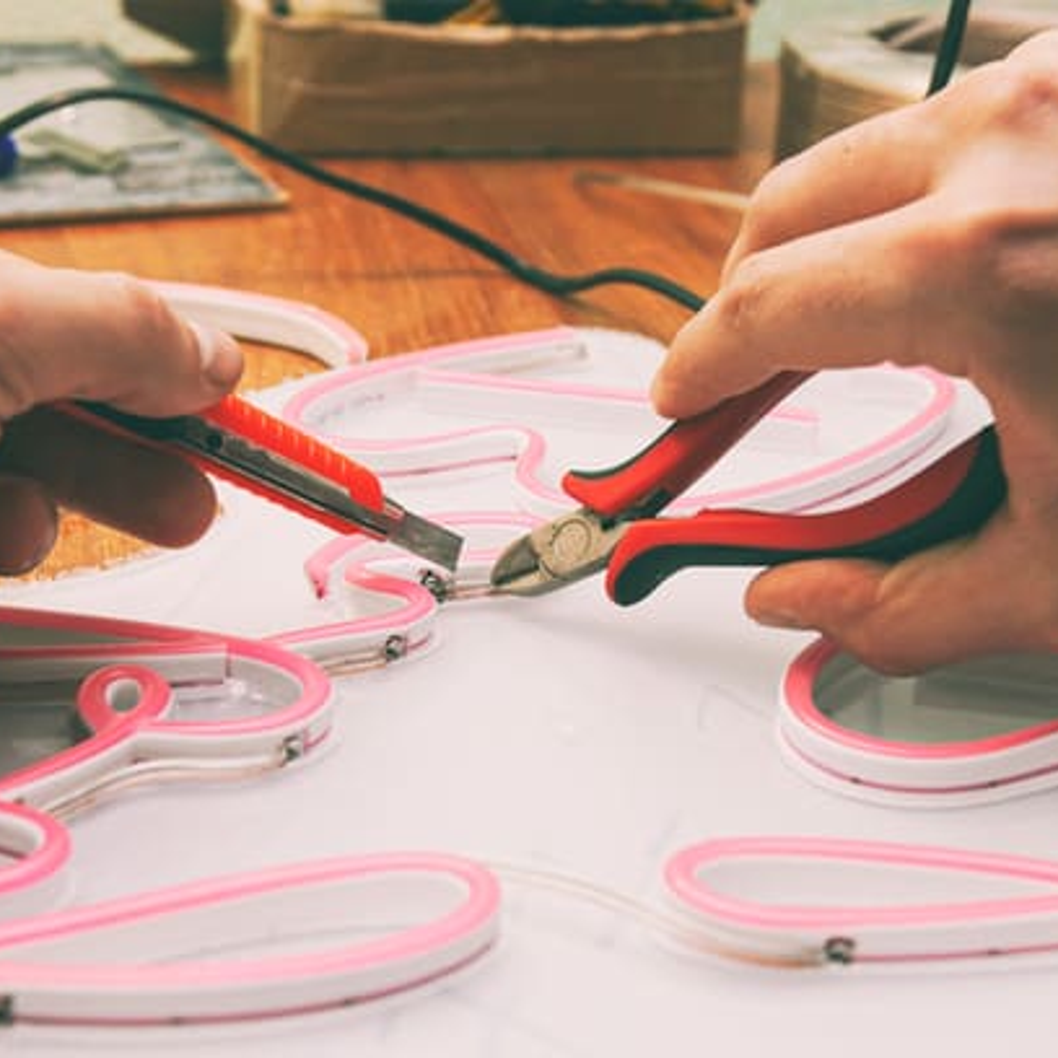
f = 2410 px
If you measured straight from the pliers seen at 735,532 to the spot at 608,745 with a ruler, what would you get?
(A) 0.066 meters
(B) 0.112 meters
A
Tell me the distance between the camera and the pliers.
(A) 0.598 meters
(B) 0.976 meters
A
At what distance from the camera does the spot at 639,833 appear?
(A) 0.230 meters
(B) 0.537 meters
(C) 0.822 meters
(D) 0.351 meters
B
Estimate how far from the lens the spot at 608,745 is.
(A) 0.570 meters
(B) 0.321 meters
A
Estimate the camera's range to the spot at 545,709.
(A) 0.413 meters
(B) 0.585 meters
B
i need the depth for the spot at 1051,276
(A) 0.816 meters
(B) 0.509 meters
B
